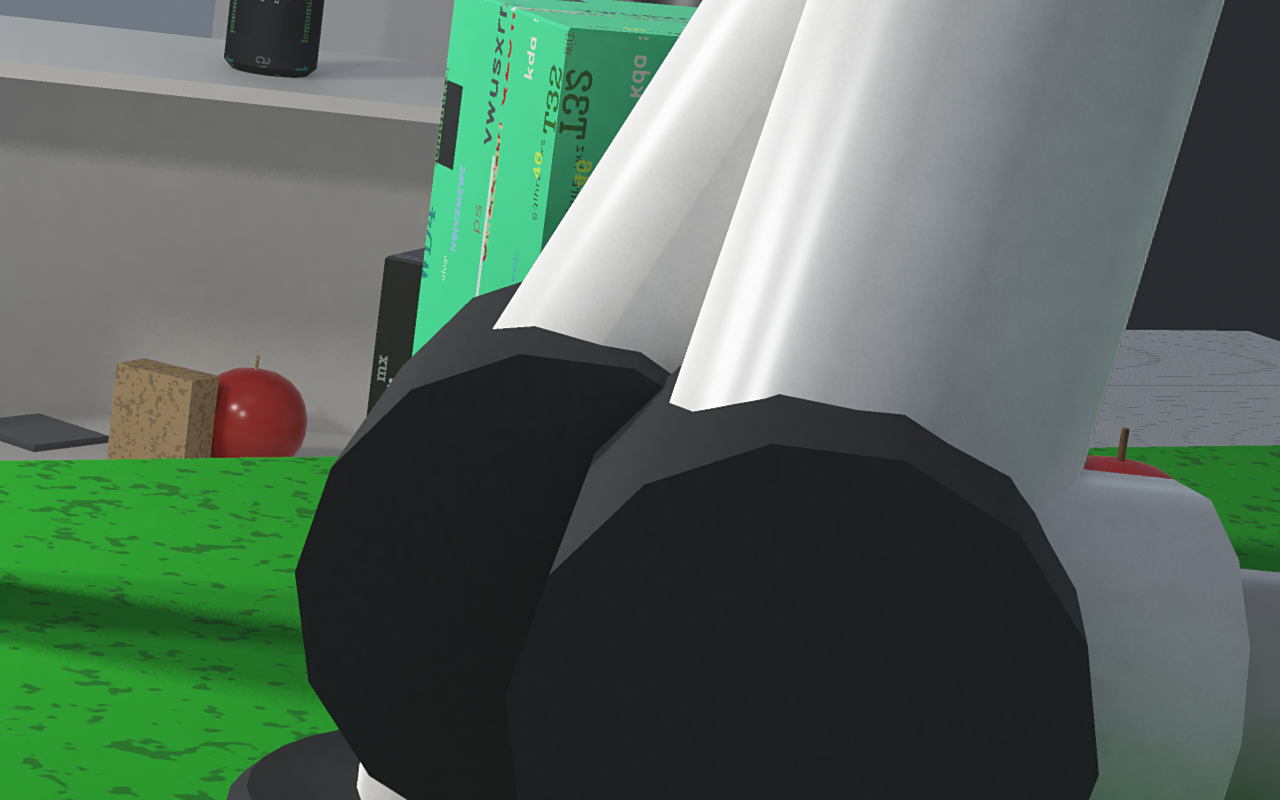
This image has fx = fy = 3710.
<question>Tell me if the spot at pixel (659, 606) is beyond 60in from the camera.</question>
<answer>No</answer>
<question>Say the depth of the spot at pixel (970, 659). In inches, please. Roughly is fine.</question>
<answer>24in</answer>
<question>Give the range difference of the spot at pixel (38, 107) relative to the spot at pixel (1195, 32). In inches, please. Roughly is fine.</question>
<answer>78in</answer>
<question>If you stretched a string from the spot at pixel (51, 452) straight to the spot at pixel (1195, 32), how long would it be? In inches, please. Roughly is fine.</question>
<answer>78in</answer>
<question>Does the gap between the lens and the spot at pixel (410, 23) exceed 74in?</question>
<answer>Yes</answer>
<question>Depth estimate for the spot at pixel (1043, 718), please. In inches, please. Roughly is fine.</question>
<answer>25in</answer>
<question>Estimate depth: the spot at pixel (51, 452). In inches, please. Roughly is fine.</question>
<answer>102in</answer>
